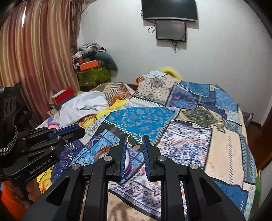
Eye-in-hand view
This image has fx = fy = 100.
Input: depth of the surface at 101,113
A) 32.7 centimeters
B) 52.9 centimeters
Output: B) 52.9 centimeters
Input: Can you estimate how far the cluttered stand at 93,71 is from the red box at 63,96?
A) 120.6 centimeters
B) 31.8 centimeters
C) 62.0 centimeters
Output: C) 62.0 centimeters
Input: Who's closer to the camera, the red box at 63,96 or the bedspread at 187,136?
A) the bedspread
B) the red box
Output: A) the bedspread
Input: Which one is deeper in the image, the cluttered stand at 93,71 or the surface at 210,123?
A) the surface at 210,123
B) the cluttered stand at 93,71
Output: B) the cluttered stand at 93,71
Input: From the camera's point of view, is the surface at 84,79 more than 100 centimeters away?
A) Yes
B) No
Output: A) Yes
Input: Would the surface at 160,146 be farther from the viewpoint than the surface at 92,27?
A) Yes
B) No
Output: B) No
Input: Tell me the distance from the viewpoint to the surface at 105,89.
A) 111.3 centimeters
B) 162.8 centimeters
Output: A) 111.3 centimeters
